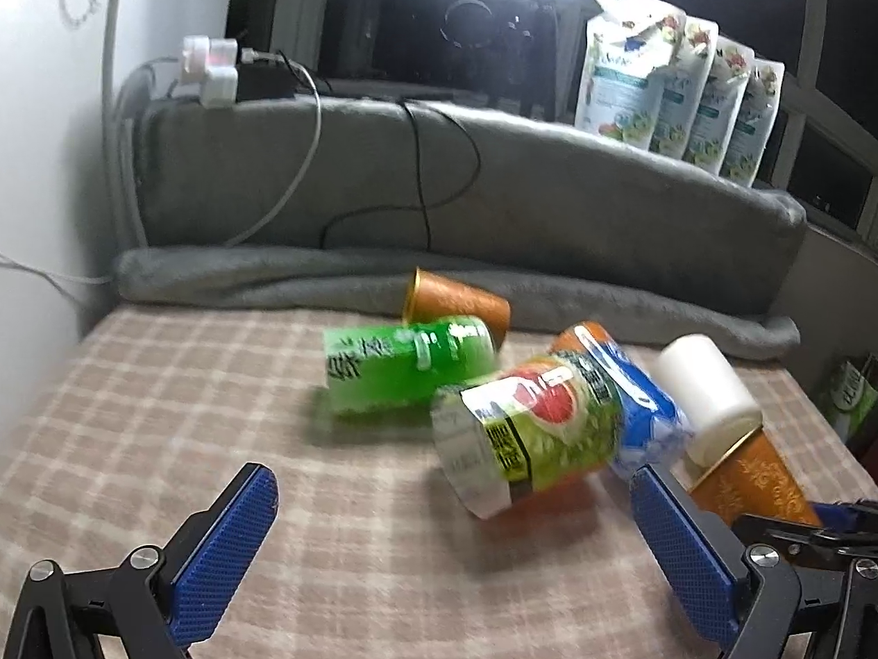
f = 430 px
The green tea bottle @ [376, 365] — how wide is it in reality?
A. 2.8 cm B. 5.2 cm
B
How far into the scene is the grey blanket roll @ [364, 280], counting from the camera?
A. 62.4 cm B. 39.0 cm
B
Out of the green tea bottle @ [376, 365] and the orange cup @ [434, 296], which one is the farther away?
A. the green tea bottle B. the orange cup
B
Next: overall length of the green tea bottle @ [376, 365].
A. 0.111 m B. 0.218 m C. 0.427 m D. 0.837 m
A
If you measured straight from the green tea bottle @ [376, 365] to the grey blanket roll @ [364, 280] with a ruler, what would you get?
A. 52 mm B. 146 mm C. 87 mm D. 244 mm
B
